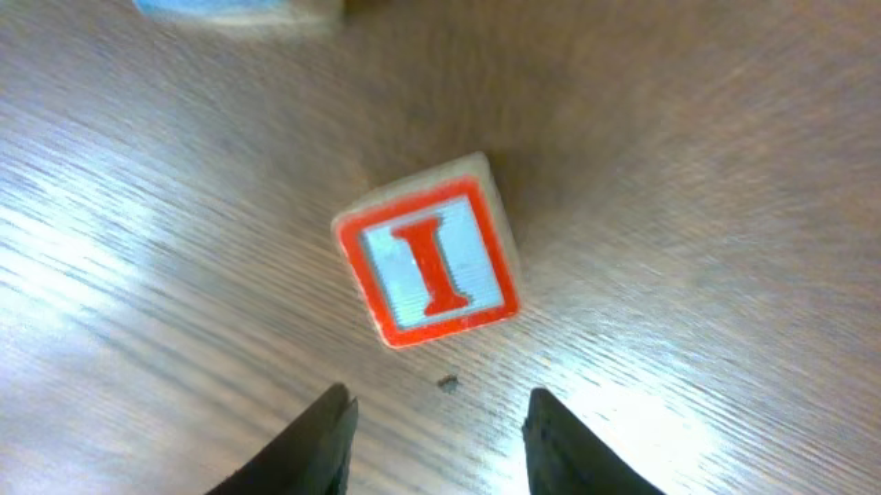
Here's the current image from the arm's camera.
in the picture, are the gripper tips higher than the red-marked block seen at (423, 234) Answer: no
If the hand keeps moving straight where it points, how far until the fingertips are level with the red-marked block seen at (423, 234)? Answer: 0.2 in
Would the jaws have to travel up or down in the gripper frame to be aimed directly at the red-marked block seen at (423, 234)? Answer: up
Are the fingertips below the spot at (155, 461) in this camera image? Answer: no
